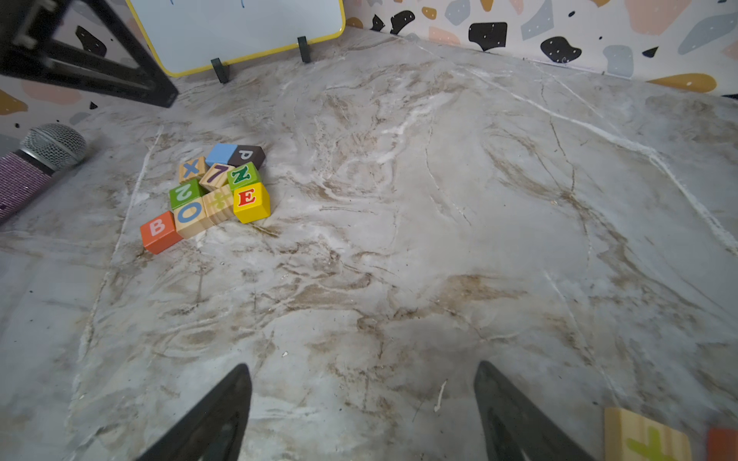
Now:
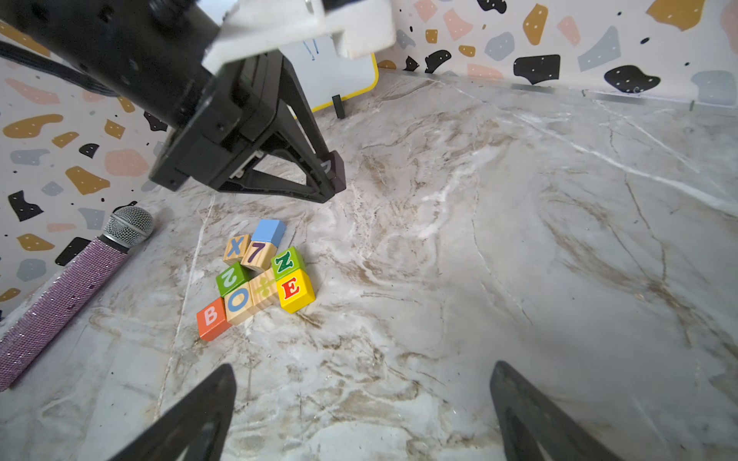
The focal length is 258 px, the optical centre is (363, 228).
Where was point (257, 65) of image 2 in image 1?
moved
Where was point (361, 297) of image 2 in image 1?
[320, 211]
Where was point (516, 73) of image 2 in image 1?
[470, 38]
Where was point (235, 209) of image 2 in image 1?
[188, 137]
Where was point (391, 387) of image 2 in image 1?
[345, 280]
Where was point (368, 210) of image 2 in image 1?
[330, 140]
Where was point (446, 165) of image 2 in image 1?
[405, 106]
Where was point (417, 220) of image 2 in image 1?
[376, 148]
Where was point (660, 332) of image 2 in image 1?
[567, 225]
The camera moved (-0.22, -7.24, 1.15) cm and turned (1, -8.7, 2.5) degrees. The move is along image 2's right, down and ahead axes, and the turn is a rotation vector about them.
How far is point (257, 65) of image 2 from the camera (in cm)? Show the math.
In image 1: it moved, so can't triangulate
Depth ≈ 13.5 cm
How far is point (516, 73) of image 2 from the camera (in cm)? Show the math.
In image 1: (470, 38)
Lens distortion: small, but non-square pixels can throw off triangulation
Depth ≈ 36.9 cm
